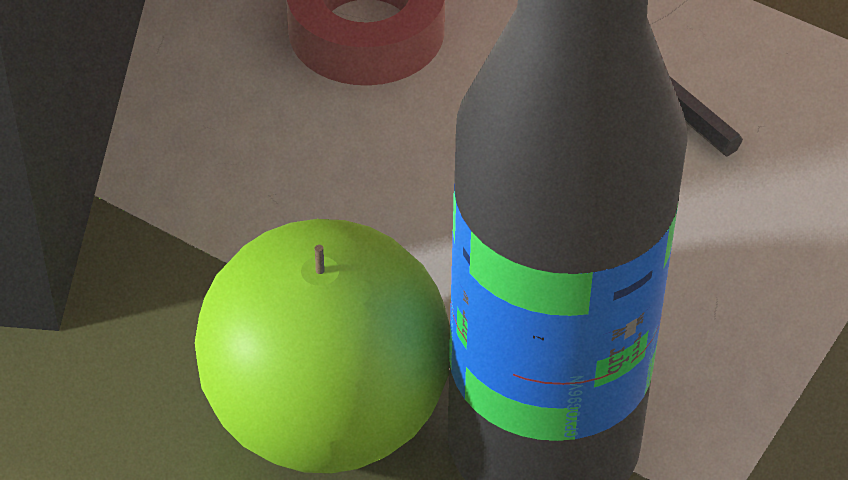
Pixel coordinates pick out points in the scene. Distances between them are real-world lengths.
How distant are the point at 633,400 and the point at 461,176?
9.9 centimetres

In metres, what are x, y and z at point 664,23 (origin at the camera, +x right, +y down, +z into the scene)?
(0.088, -0.079, 0.766)

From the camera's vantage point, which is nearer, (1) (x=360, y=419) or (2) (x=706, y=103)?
(1) (x=360, y=419)

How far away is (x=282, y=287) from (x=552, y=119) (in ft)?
0.393

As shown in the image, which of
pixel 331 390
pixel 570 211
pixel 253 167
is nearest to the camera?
pixel 570 211

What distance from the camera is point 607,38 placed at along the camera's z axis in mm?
497

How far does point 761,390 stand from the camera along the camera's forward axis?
0.659 metres

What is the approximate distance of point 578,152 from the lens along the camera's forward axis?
0.514 metres

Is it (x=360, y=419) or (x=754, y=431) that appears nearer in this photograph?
(x=360, y=419)

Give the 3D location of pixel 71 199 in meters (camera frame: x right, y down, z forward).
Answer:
(-0.114, -0.013, 0.676)

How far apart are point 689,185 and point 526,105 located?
213 mm

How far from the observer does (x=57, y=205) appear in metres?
0.657

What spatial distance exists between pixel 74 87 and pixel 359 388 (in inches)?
5.95

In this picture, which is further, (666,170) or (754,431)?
(754,431)

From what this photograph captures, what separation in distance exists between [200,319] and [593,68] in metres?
0.168

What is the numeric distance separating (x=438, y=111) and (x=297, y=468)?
172 millimetres

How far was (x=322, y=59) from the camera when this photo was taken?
0.741 meters

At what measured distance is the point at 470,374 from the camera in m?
0.594

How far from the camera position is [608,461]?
2.017 ft

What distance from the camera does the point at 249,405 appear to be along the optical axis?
0.597 metres

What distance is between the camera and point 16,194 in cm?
62.2

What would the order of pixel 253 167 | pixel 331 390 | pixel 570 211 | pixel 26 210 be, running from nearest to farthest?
pixel 570 211, pixel 331 390, pixel 26 210, pixel 253 167

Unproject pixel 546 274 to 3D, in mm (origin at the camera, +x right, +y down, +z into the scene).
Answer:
(32, 9, 541)
